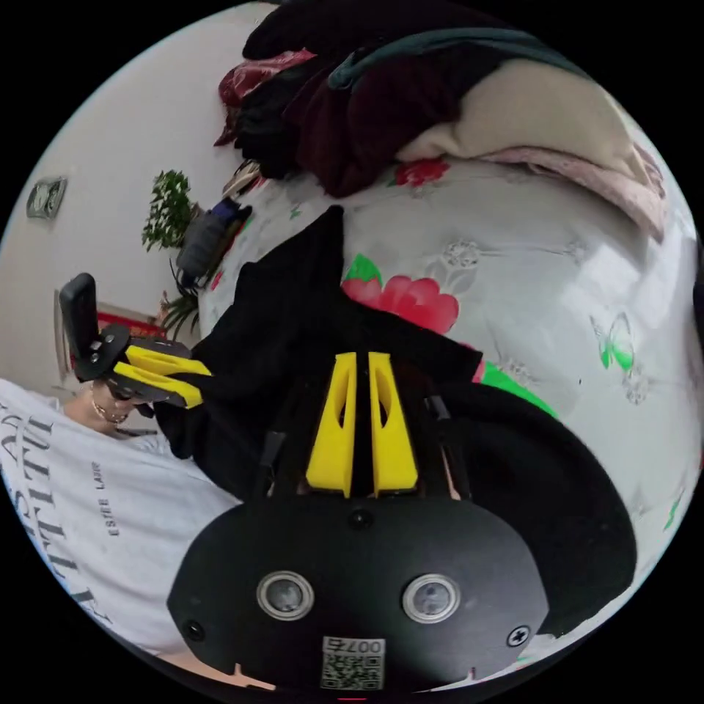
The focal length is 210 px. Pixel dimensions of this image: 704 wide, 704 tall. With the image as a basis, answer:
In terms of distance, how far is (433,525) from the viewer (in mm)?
41

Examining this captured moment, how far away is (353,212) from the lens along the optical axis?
0.872 ft

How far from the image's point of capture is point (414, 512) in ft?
0.14

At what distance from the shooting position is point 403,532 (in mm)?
40

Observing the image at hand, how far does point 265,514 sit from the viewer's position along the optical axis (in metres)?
0.04

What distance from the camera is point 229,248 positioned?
1.835 ft

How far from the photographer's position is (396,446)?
6.8 centimetres
